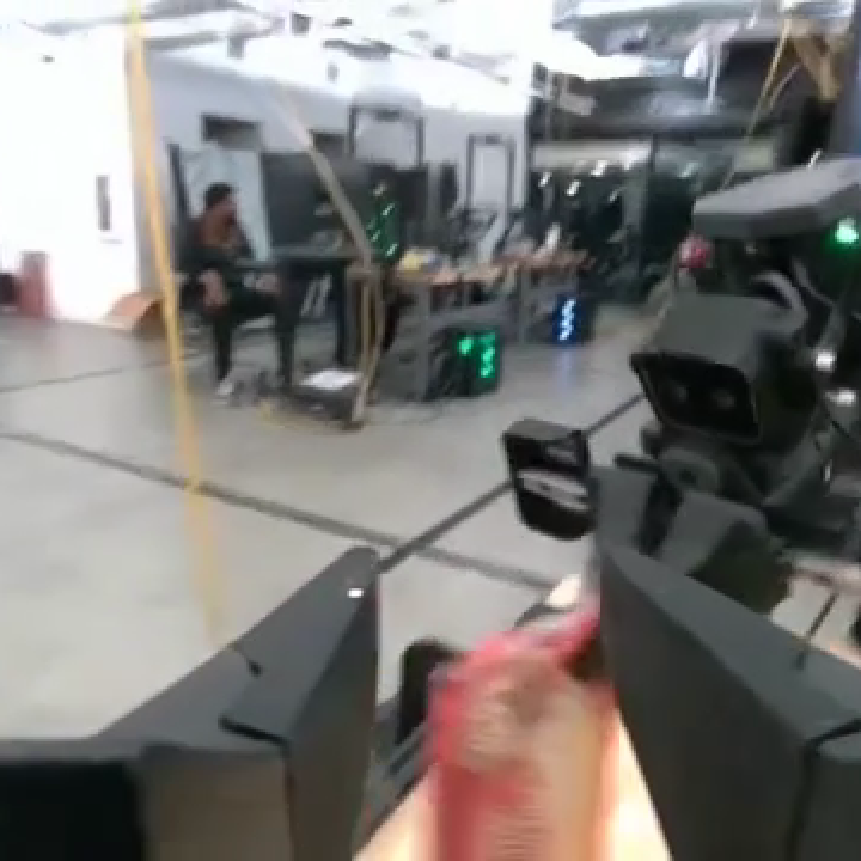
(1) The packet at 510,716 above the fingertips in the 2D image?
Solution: No.
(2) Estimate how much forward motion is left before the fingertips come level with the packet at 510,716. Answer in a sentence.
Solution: The along-axis distance from the fingertips to the packet at 510,716 works out to 11.0 cm.
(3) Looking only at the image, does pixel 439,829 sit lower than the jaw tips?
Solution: Yes.
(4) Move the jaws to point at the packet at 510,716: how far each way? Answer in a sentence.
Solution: Depth aside, aligning with the packet at 510,716 needs a move of 2.1 cm right and 11.6 cm down.
